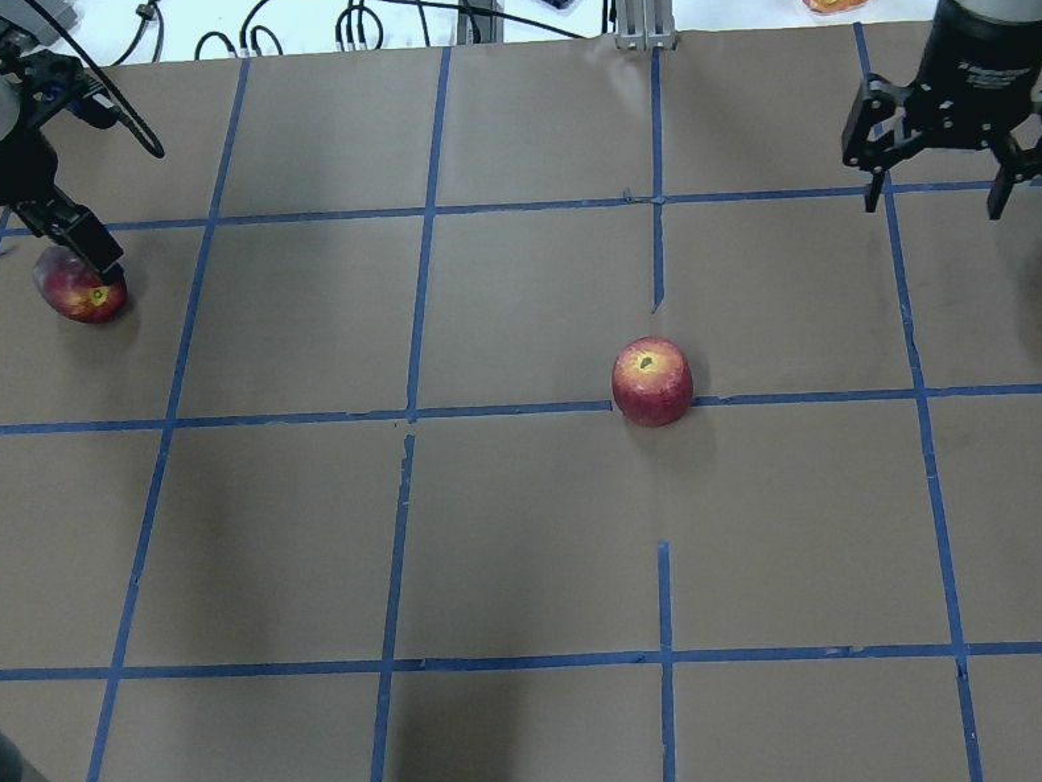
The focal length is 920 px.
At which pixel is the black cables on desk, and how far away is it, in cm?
(392, 5), 123.1 cm
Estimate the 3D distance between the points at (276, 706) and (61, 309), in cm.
48.3
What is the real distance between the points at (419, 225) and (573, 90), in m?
0.240
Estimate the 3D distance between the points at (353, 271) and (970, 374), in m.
0.631
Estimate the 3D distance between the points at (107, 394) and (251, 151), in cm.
31.6
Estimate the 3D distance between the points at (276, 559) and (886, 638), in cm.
54.5
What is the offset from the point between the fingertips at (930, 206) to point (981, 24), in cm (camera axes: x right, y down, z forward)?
-1.9, -7.1, -15.6
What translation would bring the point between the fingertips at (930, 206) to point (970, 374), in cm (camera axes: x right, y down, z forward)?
9.4, 11.8, 17.9
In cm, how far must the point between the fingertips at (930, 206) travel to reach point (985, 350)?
24.4
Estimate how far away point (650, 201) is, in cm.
98.5
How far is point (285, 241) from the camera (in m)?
0.989
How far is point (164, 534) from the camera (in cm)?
86.1
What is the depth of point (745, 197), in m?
0.981
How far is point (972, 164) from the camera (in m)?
0.984
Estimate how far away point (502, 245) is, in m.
0.972
